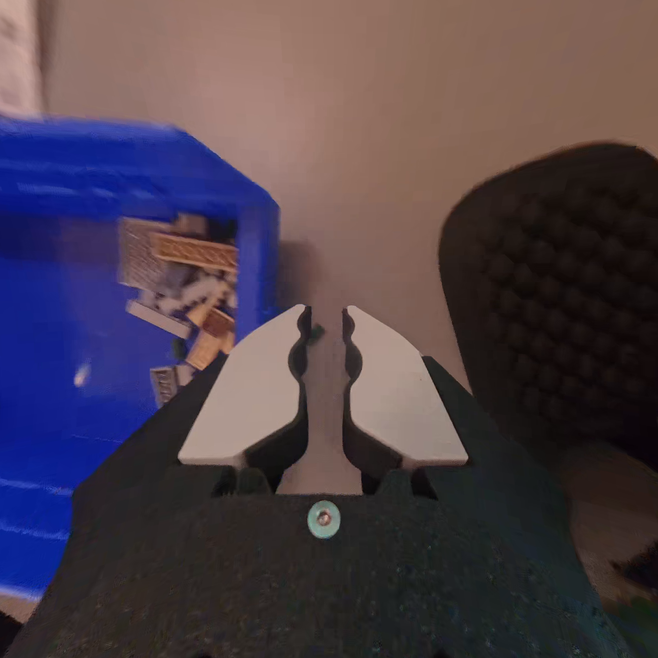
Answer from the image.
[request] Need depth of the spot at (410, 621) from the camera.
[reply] 0.038 m
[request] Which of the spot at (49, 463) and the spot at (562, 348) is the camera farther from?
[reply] the spot at (49, 463)
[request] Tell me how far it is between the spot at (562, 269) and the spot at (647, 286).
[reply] 0.047 m
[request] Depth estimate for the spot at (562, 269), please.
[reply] 0.161 m
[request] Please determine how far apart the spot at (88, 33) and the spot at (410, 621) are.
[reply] 0.332 m
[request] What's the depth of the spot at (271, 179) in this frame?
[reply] 0.190 m
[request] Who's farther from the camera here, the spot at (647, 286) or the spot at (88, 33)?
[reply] the spot at (88, 33)
